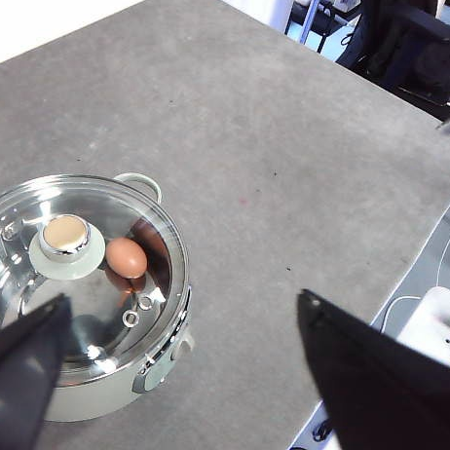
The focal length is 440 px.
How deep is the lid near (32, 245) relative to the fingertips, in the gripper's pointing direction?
27.7 cm
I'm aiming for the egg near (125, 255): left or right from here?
left
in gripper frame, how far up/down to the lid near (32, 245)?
down: 10.5 cm
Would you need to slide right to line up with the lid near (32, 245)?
no
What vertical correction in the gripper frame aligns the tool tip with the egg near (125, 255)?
down: 15.6 cm
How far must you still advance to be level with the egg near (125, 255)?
36.1 cm
